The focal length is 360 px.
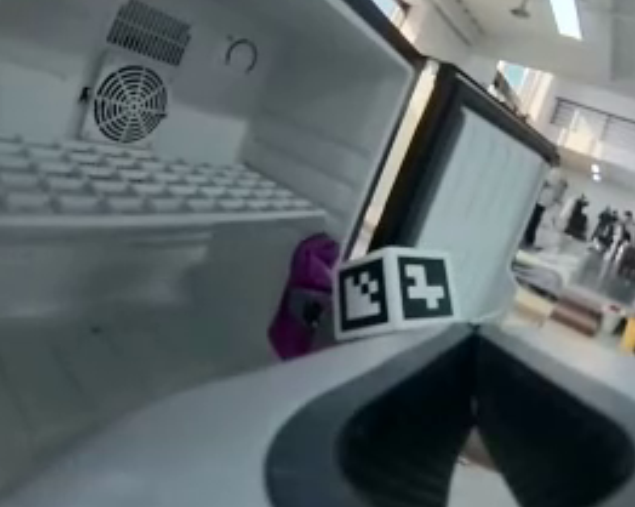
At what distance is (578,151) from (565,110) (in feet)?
1.635

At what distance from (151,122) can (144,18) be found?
0.102m

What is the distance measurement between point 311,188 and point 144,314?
0.888 feet

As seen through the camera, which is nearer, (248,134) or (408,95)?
(408,95)

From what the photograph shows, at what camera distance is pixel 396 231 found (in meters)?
0.386

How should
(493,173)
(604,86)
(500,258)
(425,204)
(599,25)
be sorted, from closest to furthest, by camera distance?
1. (425,204)
2. (493,173)
3. (500,258)
4. (599,25)
5. (604,86)

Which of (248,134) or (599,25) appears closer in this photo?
(248,134)

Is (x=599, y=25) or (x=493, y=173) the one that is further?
(x=599, y=25)

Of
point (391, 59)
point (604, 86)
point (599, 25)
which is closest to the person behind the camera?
point (391, 59)

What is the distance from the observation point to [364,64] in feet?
1.153

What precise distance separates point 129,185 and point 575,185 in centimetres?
428.6

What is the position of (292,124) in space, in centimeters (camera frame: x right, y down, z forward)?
(-3.6, -14.9, 43.1)

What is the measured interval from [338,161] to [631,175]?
413.6cm

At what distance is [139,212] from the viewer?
0.255m

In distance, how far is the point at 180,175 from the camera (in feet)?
1.171

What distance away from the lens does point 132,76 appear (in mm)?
334

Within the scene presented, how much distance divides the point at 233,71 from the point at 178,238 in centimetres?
22.7

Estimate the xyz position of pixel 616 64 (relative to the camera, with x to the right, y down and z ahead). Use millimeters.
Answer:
(2955, -1838, 2481)

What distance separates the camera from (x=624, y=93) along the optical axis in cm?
243.8

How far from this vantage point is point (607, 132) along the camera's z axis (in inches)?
112.22

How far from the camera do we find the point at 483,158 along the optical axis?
0.432 metres

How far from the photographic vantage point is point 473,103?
35.7 centimetres

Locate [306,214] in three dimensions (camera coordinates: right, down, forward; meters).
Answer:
(-0.012, -0.039, 0.390)
